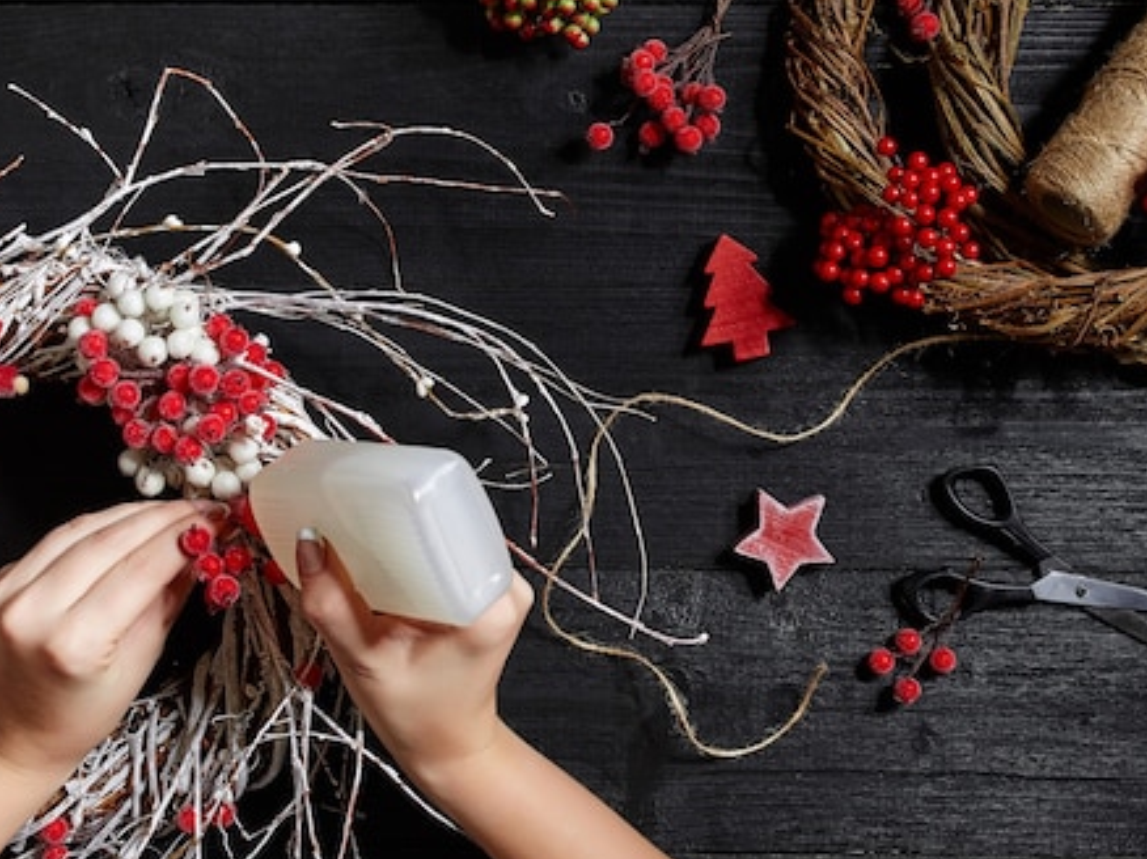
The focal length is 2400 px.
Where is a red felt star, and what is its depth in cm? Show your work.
Location: (786, 538)
Edges: (752, 559), (823, 501)
Apparent span = √((823 − 752)² + (559 − 501)²) = 92 px
True span ≈ 4.4 cm
Depth = focal length × true span / apparent span = 2400 × 4.4 / 92 = 114.8 cm
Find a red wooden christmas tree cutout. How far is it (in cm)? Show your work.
Location: (739, 302)
Edges: (724, 237), (750, 357)
Apparent span = √((750 − 724)² + (357 − 237)²) = 123 px
True span ≈ 6.0 cm
Depth = focal length × true span / apparent span = 2400 × 6.0 / 123 = 117.1 cm
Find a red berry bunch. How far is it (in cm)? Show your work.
Location: (176, 388)
Edges: (98, 294), (250, 477)
Apparent span = √((250 − 98)² + (477 − 294)²) = 238 px
True span ≈ 10.5 cm
Depth = focal length × true span / apparent span = 2400 × 10.5 / 238 = 105.9 cm
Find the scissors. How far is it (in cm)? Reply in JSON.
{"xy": [1048, 572], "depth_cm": 116.0}
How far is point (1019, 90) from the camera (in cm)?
117.9
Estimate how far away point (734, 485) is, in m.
1.17
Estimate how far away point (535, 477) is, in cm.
116.0
